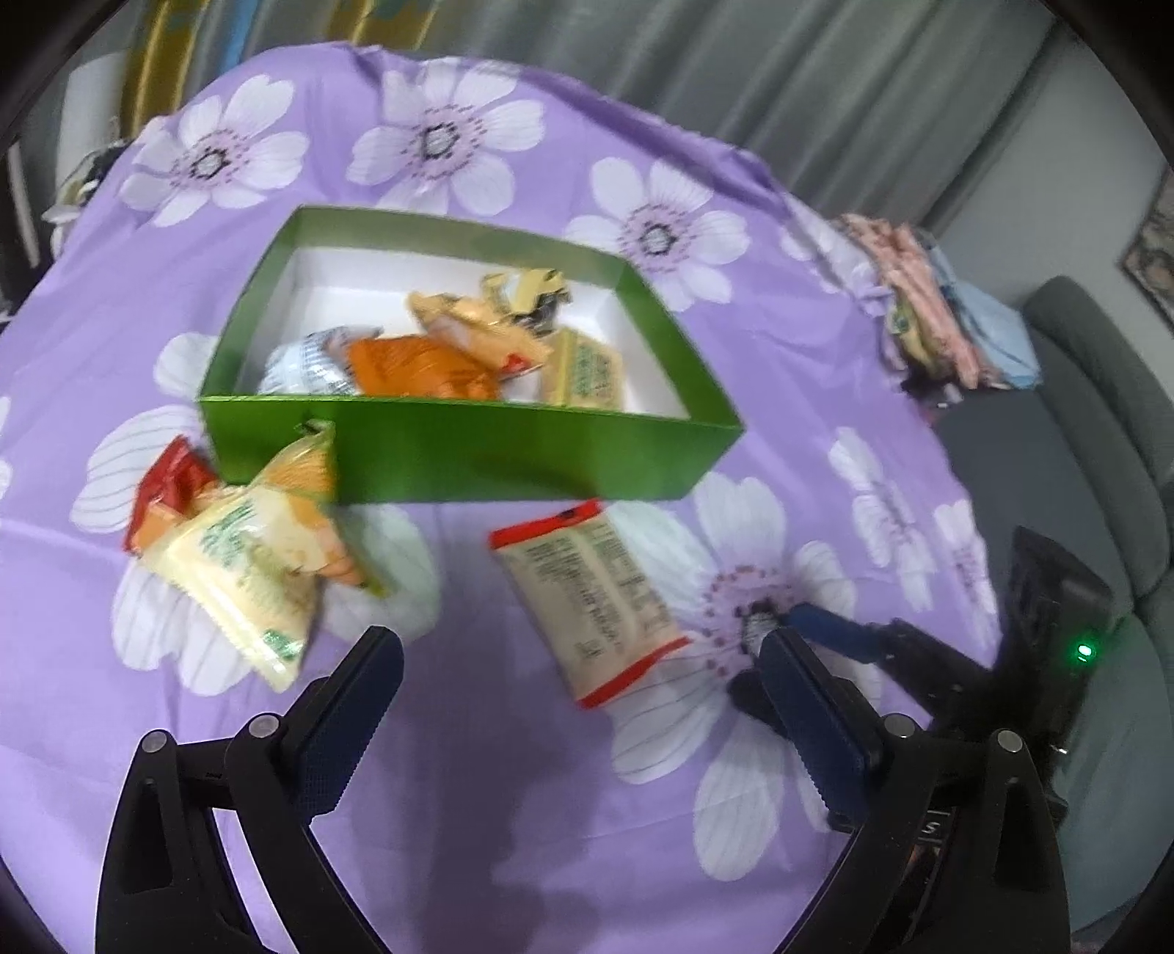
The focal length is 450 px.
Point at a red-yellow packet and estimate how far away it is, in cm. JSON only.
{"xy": [605, 624], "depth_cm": 19.9}
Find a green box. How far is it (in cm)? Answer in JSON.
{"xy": [336, 266], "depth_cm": 26.0}
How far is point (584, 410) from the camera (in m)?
0.189
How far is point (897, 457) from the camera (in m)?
0.585
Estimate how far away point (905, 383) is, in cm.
68.7
